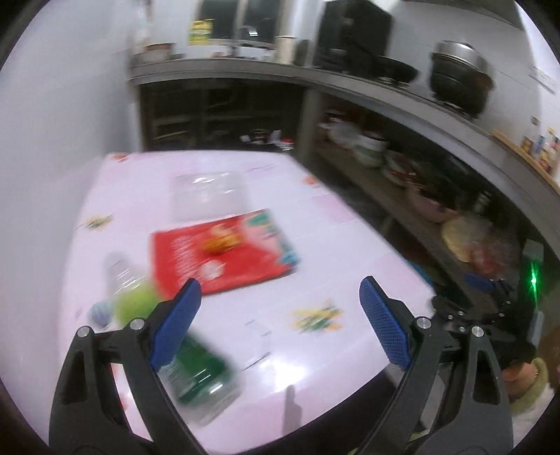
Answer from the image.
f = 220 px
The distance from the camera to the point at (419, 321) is 7 centimetres.
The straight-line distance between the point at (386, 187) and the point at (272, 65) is 89 centimetres.
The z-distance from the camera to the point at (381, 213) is 104 centimetres.
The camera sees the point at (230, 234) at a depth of 34 centimetres.
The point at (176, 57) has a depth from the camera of 102 centimetres.
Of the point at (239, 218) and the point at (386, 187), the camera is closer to the point at (239, 218).
